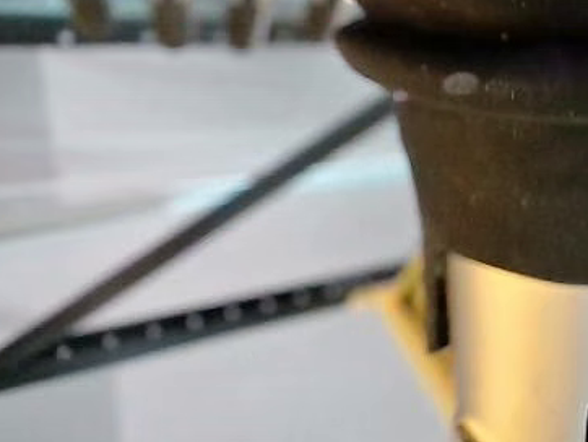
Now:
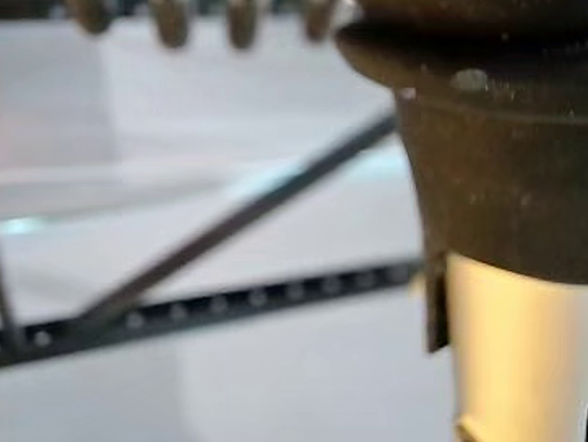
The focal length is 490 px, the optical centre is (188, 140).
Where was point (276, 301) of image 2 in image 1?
[214, 325]
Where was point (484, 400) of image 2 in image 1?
on the gripper
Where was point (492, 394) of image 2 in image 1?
on the gripper
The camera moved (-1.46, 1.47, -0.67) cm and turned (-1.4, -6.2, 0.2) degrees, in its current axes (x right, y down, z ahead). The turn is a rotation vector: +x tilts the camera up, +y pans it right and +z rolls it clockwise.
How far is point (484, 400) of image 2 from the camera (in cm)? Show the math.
Same point in image 1: it moves with the camera, so can't triangulate
Depth ≈ 6.6 cm
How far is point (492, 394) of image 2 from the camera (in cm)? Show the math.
Same point in image 1: it moves with the camera, so can't triangulate
Depth ≈ 6.4 cm
